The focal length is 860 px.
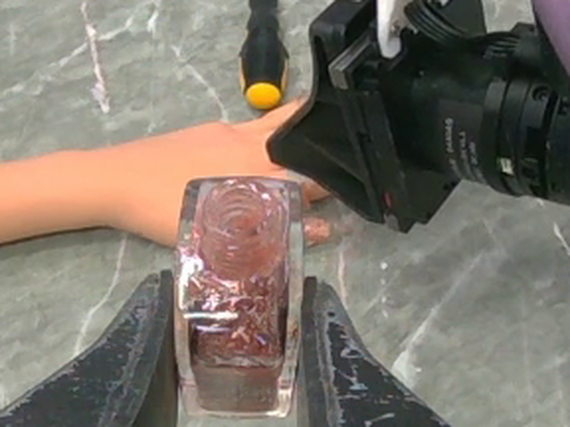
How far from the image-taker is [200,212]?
5.77 inches

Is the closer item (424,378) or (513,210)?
(424,378)

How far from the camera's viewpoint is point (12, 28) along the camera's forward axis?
0.58 meters

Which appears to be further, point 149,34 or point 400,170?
point 149,34

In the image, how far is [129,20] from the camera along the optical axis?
58.5 cm

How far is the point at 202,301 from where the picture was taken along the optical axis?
0.457 feet

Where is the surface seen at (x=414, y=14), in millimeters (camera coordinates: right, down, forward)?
(46, -70, 299)

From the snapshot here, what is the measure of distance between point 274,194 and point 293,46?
433mm

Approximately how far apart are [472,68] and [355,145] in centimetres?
6.1

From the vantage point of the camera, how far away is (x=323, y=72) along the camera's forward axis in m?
0.33

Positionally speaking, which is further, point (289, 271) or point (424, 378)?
point (424, 378)

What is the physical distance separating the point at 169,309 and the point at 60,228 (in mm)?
350

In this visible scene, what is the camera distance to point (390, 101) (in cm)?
31.7

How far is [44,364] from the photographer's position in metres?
0.45

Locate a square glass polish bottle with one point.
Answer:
(240, 232)

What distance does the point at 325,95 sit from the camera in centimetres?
34.4

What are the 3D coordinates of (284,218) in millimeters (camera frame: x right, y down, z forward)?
(0, 1, 146)

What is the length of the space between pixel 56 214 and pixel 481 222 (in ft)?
0.78
